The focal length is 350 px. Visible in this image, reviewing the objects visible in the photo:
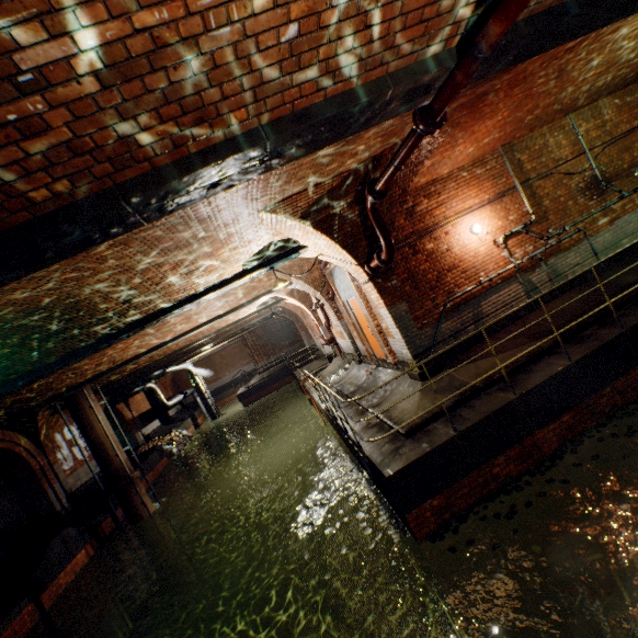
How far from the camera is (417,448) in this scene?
594cm

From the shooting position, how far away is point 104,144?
2.45 m

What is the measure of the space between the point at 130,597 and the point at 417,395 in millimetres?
14625

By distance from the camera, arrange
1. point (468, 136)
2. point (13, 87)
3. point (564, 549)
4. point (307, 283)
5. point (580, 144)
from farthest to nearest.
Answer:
1. point (307, 283)
2. point (580, 144)
3. point (468, 136)
4. point (564, 549)
5. point (13, 87)

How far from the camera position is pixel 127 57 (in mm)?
2060

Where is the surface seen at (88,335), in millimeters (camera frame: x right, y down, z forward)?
(-4558, 342, 6980)

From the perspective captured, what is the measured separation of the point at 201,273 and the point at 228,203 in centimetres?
251

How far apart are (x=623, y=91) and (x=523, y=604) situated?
1249 cm

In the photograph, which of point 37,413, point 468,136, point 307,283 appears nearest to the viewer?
point 468,136

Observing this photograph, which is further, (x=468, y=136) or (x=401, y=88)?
(x=468, y=136)

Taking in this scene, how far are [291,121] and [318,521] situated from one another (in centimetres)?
1586

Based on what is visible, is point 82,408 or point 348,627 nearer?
point 348,627

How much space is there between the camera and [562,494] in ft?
19.9

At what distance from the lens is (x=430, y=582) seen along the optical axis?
273 inches

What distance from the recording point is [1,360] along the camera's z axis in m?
6.21

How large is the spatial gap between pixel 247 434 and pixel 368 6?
38.6 m

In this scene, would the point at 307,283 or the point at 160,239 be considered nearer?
the point at 160,239

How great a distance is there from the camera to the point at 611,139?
927cm

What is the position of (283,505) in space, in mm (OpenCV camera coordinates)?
(-1874, 9920, 18454)

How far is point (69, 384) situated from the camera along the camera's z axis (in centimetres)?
1146

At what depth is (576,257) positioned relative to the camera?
8.95m

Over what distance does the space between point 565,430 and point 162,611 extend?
628 inches

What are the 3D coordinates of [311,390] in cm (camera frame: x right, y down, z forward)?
(-30, 315, 1528)
